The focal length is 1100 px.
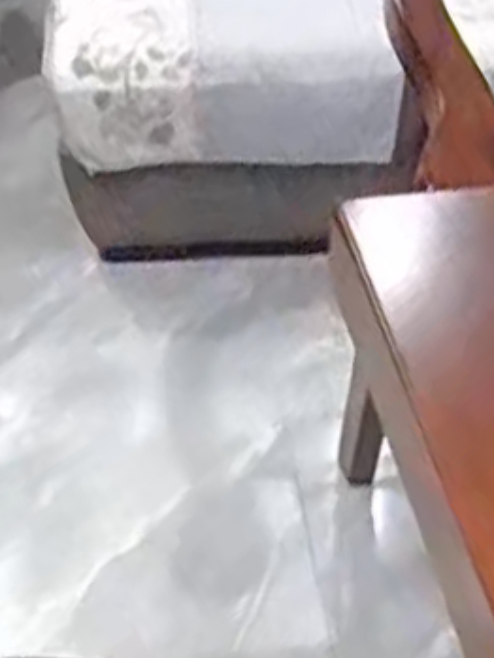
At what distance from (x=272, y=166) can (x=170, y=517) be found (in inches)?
35.12

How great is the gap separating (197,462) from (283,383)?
8.46 inches

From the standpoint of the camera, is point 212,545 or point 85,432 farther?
point 85,432

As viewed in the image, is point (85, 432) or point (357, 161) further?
point (357, 161)

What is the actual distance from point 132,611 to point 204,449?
13.27 inches

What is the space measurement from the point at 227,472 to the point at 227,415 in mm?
131

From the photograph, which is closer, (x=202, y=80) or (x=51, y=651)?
(x=51, y=651)

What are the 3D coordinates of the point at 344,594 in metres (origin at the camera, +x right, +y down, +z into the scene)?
(0.126, 0.346, 1.400)

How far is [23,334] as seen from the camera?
6.280 feet

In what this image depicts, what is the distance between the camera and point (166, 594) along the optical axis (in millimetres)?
1391

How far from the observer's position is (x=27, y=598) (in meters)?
1.362

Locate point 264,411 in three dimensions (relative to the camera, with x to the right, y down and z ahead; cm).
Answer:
(2.8, 12.8, 169.9)

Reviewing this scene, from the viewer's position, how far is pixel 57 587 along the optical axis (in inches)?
54.35

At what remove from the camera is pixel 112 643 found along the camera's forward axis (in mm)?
1311

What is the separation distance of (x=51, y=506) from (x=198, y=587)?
0.813ft

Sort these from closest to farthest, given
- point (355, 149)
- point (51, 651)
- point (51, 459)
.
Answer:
point (51, 651) → point (51, 459) → point (355, 149)

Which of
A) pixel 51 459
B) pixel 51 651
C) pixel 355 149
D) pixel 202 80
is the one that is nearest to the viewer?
pixel 51 651

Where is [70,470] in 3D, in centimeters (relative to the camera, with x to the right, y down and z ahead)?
(-25.2, 20.3, 157.8)

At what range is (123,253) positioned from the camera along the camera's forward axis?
210.0 centimetres

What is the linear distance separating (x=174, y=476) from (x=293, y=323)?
0.380 meters

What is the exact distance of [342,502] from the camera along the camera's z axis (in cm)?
153.7

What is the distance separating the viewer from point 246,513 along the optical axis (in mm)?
1513

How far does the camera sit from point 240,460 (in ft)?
5.276
